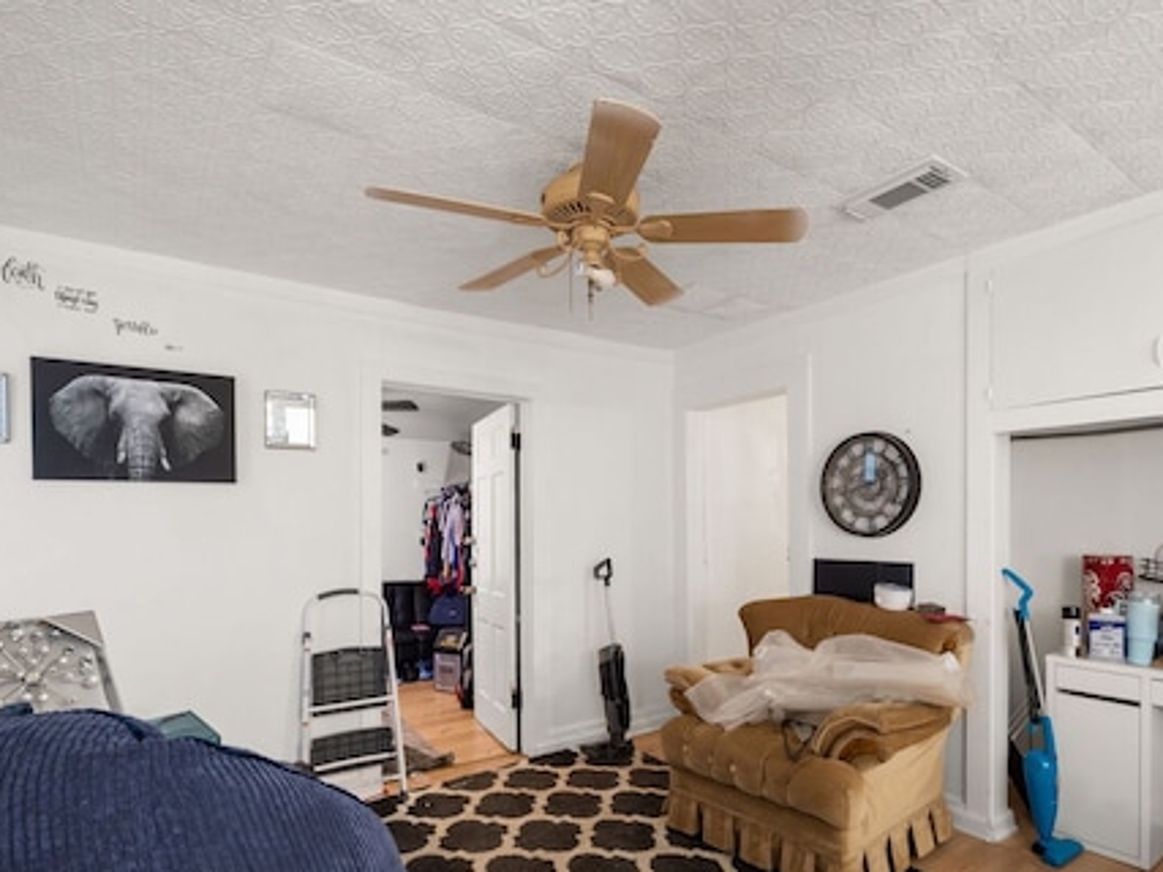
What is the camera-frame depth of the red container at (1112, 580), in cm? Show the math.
Edges: (1098, 553), (1098, 612)
Physical size across the line of sight ≈ 25.4 cm
Apparent size = 612 - 553 = 59 px
Focal length ≈ 680 px
Distance = focal length × physical size / apparent size = 680 × 25.4 / 59 = 292.7 cm
